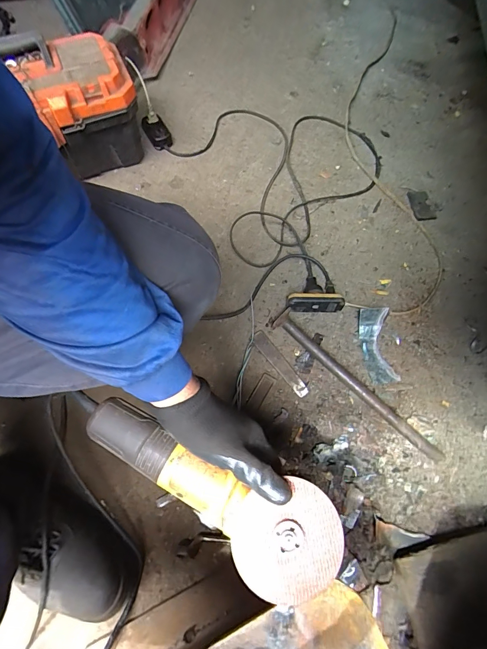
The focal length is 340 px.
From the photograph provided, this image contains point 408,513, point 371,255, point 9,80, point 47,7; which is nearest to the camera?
point 9,80

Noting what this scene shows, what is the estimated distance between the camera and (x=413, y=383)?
2.149 ft

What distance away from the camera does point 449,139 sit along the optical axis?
95.8 cm

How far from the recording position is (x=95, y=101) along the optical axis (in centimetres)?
66.2

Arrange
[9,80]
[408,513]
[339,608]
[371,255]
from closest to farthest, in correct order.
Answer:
[9,80], [339,608], [408,513], [371,255]

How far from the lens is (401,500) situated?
1.883 feet

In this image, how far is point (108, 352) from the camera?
29.1 cm

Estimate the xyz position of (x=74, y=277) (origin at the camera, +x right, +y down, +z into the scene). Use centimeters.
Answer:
(-12.6, -3.5, 25.8)

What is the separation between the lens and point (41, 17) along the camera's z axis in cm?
109.4

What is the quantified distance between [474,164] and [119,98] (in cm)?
87.8

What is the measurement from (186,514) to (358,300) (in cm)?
51.4

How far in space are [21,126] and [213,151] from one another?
73.0cm

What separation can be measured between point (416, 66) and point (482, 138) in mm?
358

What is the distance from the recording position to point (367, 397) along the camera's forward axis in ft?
2.040

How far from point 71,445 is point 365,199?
0.819 metres

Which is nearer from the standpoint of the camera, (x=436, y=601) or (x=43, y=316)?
(x=43, y=316)

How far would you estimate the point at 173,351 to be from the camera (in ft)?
1.021

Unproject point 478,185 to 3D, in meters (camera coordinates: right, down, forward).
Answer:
(0.596, -0.352, 0.872)

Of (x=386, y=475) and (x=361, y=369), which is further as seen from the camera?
(x=361, y=369)

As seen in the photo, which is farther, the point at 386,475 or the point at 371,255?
the point at 371,255

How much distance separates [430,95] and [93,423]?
1262 mm

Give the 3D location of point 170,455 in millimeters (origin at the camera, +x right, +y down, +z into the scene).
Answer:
(-77, 138, 364)

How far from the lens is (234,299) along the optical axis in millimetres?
708
